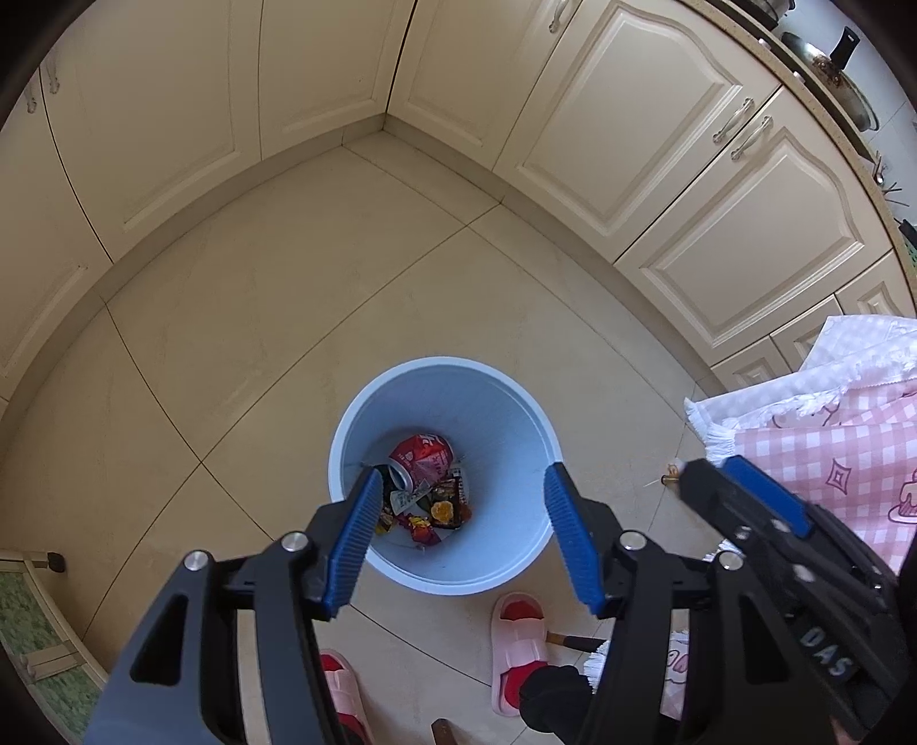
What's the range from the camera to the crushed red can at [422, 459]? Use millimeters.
528

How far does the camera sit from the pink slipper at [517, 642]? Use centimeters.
46.0

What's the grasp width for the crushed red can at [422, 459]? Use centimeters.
10.2

